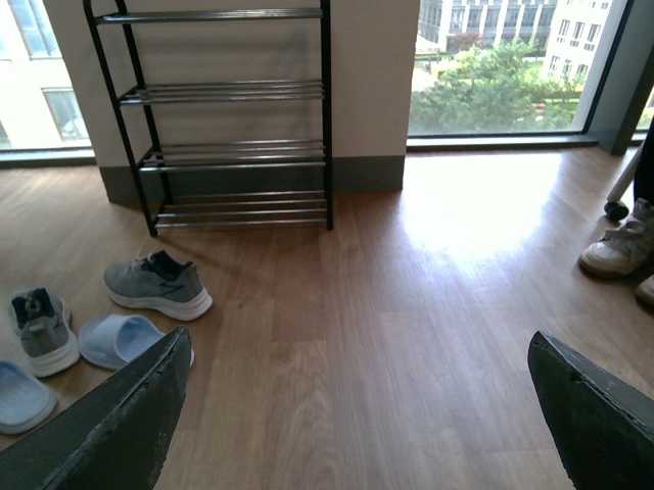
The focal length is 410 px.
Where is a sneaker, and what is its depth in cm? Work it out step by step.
Pixel: (157, 283)
Endpoints: (153, 308), (166, 253)
Size in the image = sqrt((166 - 153)**2 + (308 - 253)**2) = 57 px
Physical size ~ 11.6 cm
Distance from the camera = focal length * physical size / size in the image = 410 * 11.6 / 57 = 83.4 cm
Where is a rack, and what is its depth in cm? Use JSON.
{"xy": [287, 206], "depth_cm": 124.9}
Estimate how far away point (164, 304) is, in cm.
83.2
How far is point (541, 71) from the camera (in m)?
1.562
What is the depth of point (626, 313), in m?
0.852
